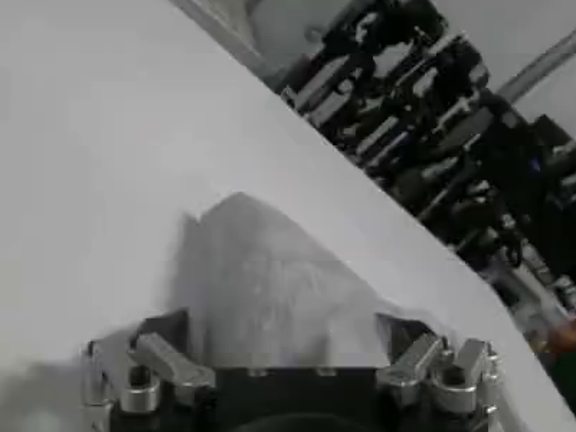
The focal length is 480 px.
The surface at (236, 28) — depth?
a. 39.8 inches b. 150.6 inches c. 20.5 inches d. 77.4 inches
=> a. 39.8 inches
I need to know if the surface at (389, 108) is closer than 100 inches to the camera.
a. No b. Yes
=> b. Yes
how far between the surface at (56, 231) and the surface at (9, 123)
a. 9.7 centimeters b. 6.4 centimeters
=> b. 6.4 centimeters
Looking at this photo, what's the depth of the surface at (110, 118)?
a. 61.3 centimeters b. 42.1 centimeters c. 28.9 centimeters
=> c. 28.9 centimeters
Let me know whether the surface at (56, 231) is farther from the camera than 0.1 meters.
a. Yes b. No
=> a. Yes
